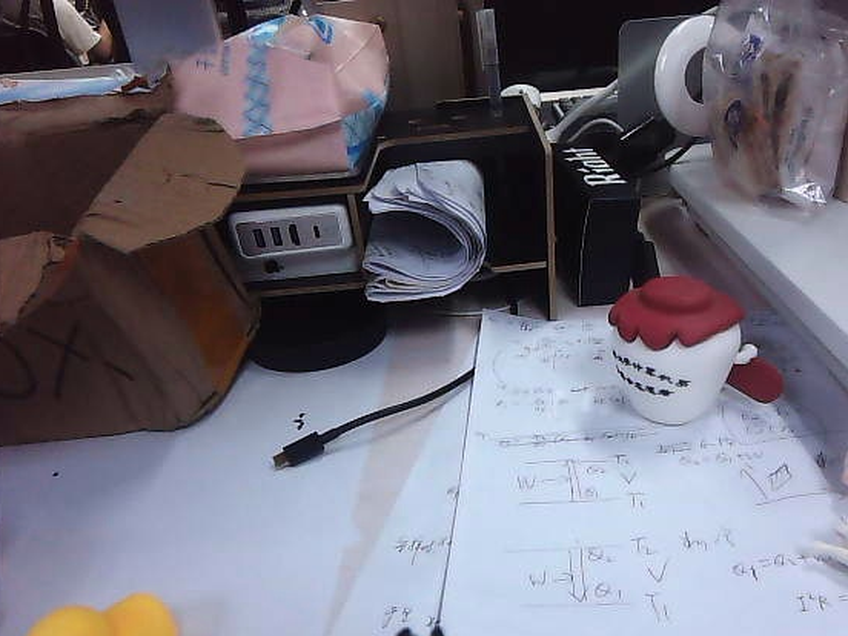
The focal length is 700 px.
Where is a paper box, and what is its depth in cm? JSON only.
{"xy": [125, 318], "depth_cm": 35.7}
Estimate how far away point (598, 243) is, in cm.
48.7
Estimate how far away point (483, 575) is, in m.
0.295
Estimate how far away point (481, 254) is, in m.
0.437
